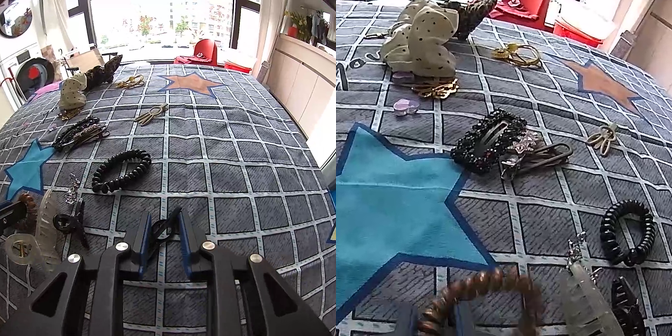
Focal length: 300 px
pixel (342,112) camera distance - 19 cm
lens-to-pixel (587,143) distance - 26 cm
pixel (587,143) ↔ pixel (664,293) distance - 14 cm
viewer distance to pixel (573,20) - 170 cm
farther from lens, pixel (592,254) or pixel (524,128) - Pixel (524,128)
Euclidean distance pixel (573,20) to pixel (524,128) - 178 cm
distance from camera to pixel (434,6) - 25 cm
pixel (664,293) observed depth - 17 cm
